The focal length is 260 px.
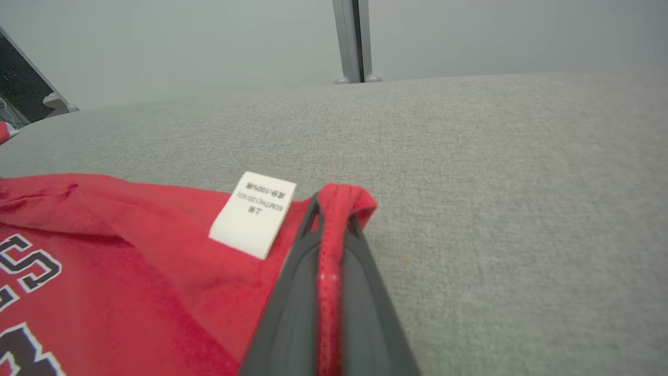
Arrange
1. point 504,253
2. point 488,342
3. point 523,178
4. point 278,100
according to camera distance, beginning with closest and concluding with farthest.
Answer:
point 488,342
point 504,253
point 523,178
point 278,100

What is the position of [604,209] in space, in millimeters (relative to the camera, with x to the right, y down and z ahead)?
(141, 13, 124)

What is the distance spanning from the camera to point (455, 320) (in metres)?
0.102

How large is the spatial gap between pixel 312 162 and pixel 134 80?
79.3 centimetres

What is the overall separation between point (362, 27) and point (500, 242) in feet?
1.610

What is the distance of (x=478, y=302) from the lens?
10.5 cm

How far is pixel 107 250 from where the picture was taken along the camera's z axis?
0.473ft

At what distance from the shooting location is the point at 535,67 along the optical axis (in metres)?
0.458

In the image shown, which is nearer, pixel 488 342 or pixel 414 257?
pixel 488 342

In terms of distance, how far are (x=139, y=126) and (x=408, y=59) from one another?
471 mm

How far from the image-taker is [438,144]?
0.584 ft

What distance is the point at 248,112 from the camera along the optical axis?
0.875 feet

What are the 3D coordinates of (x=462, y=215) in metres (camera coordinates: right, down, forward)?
(0.069, 0.016, 0.134)

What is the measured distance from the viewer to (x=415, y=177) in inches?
6.22

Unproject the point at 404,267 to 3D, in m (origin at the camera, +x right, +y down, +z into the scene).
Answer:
(0.034, 0.039, 0.120)

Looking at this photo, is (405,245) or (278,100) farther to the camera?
(278,100)

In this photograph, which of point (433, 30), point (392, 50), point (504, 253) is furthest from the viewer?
point (392, 50)

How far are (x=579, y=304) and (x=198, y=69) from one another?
760mm

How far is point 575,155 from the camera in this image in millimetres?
152

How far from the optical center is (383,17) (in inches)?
18.24

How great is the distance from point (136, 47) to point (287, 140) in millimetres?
677

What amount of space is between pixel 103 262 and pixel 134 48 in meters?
0.715
